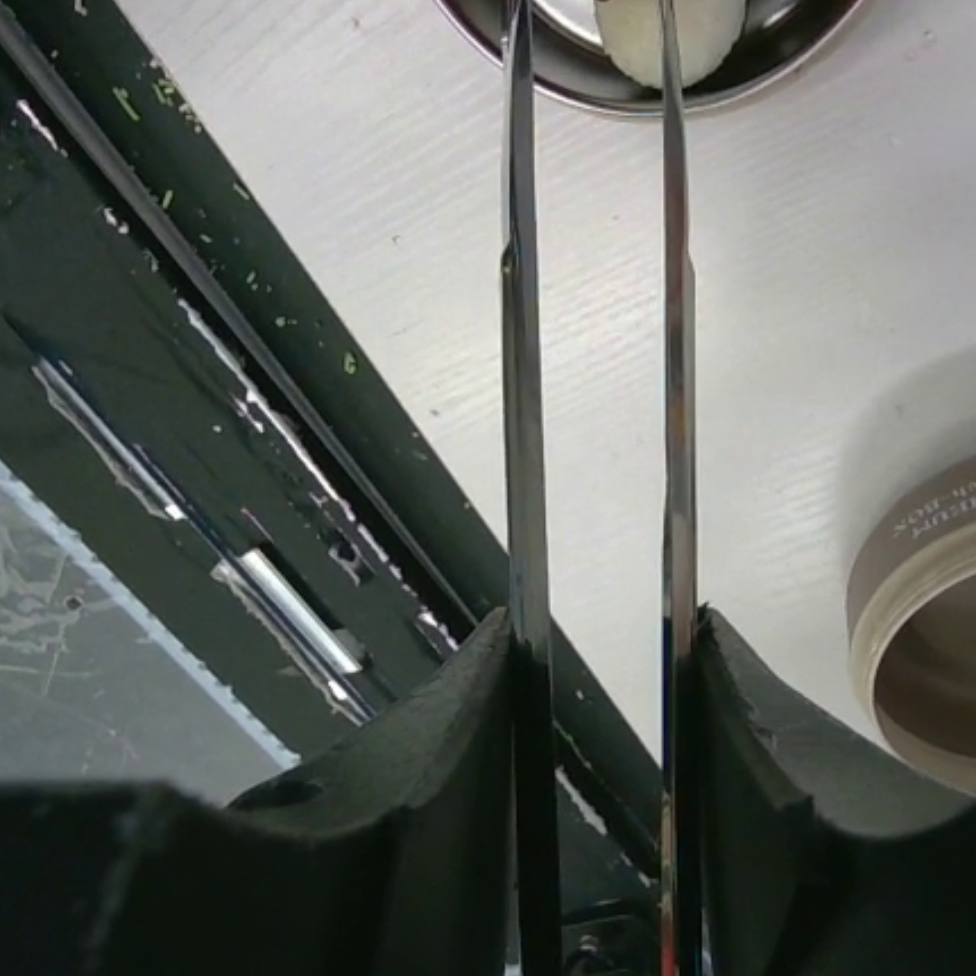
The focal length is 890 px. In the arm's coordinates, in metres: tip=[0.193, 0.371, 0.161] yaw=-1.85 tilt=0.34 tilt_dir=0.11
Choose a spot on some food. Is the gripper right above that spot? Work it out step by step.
Food: at (705, 28)
Going straight down, the gripper lands at: (672, 313)
Gap right in the picture ≈ 0.007 m
Gap up in the picture ≈ 0.082 m
Picture right, in the arm's axes = (cos(yaw), sin(yaw)) = (cos(-1.85), sin(-1.85)) = (-0.276, -0.961)
Picture up, in the arm's axes = (-sin(yaw), cos(yaw)) = (0.961, -0.276)
Move = gap right × picture right + gap up × picture up = 0.007 × (-0.276, -0.961) + 0.082 × (0.961, -0.276) = (0.077, -0.029) m
Target = tip + move = (0.193, 0.371) + (0.077, -0.029) = (0.270, 0.342) m
Length of the move = √(0.077² + (-0.029)²) = 0.082 m
Lined up (within 0.02 m)? 0.082 ≥ 0.02, so no
